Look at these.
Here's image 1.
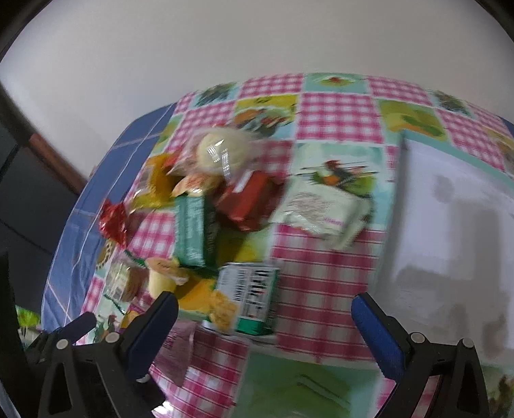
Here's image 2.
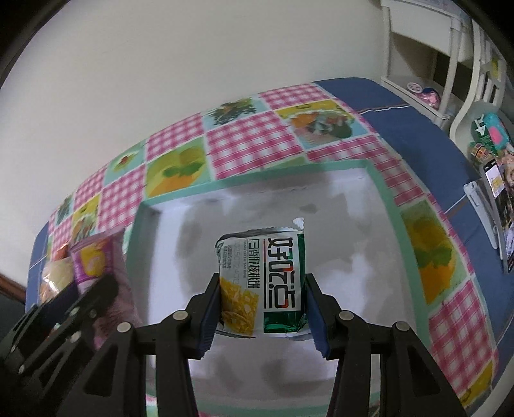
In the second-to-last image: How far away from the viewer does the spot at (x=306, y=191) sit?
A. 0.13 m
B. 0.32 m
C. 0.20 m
C
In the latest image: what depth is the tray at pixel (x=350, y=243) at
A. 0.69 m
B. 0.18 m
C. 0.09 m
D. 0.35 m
B
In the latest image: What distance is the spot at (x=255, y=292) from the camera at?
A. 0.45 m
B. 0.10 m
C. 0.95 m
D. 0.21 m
B
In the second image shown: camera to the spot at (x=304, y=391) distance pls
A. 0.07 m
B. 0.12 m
B
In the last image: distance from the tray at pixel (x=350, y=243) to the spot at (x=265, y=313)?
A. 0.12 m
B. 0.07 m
A
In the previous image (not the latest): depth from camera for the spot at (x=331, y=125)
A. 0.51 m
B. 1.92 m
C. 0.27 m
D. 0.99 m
C
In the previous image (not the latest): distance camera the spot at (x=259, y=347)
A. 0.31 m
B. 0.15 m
B
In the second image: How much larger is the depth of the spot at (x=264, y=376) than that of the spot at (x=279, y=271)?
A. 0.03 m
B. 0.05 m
A
